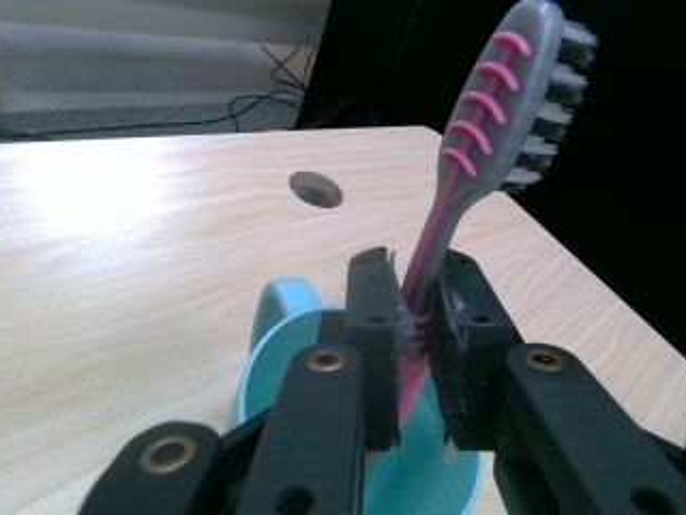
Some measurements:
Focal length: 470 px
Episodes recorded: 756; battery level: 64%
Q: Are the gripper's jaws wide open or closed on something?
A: Closed on a toothbrush
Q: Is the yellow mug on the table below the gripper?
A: There is a mug below the gripper, but it is light blue-green, not yellow.
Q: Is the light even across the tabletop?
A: No, there is a bright patch of glare on the left side of the tabletop.
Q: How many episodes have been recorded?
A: 756 episodes
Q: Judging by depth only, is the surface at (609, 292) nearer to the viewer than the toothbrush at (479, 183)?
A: No
